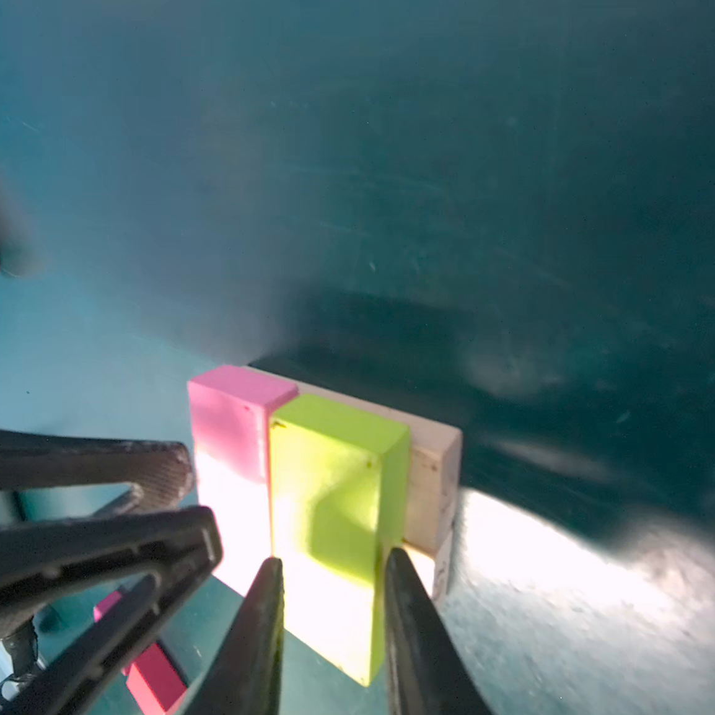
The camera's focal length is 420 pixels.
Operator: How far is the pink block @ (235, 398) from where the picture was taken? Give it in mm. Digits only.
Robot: 105
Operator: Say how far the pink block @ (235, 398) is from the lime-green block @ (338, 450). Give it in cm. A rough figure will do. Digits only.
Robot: 3
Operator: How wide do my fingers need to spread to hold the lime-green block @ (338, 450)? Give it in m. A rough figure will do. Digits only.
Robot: 0.03
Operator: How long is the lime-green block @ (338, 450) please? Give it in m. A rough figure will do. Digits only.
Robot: 0.06
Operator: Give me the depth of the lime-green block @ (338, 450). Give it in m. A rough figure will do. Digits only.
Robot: 0.09
